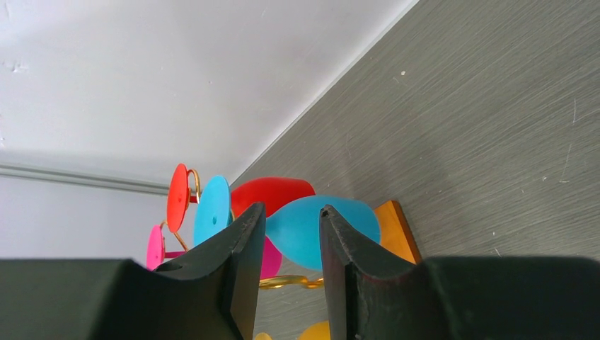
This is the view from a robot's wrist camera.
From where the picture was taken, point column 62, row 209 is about 0.81 meters away.
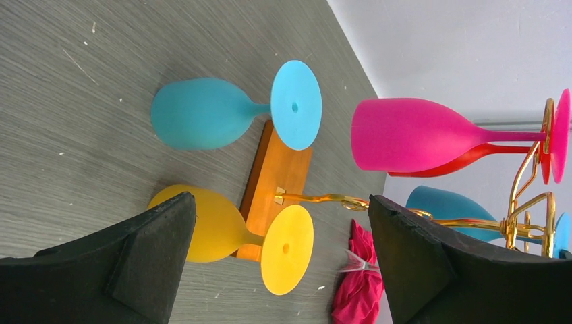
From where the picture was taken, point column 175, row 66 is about 0.33 meters away.
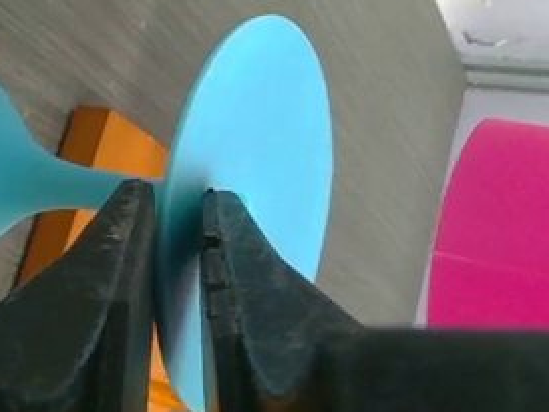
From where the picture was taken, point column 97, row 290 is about 0.10 meters away.
